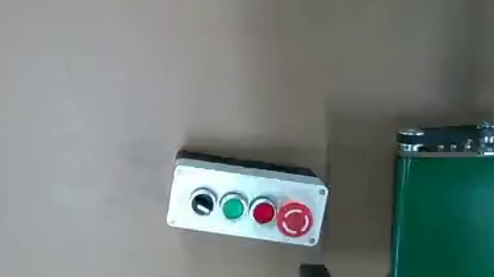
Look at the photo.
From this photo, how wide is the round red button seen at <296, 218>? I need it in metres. 0.038 meters
